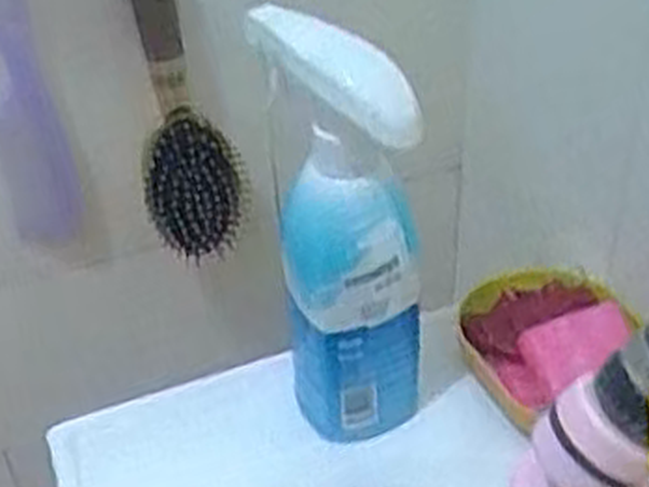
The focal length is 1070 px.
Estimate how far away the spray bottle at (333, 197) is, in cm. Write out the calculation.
Edge pixels: (314, 16), (369, 440)
Real size ≈ 22.3 cm
Apparent size = √((369 − 314)² + (440 − 16)²) = 428 px
Depth = focal length × real size / apparent size = 1070 × 22.3 / 428 = 55.8 cm
